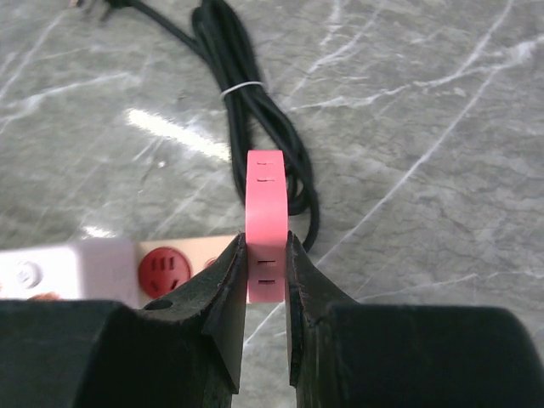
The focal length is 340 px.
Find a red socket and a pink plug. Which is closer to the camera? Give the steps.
Red socket: at (162, 271), depth ≈ 22.1 cm
Pink plug: at (267, 212), depth ≈ 12.8 cm
Compare the depths: 12.8 < 22.1
Answer: pink plug
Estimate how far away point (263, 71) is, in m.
0.257
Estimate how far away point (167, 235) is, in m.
0.255
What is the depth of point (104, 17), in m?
0.270
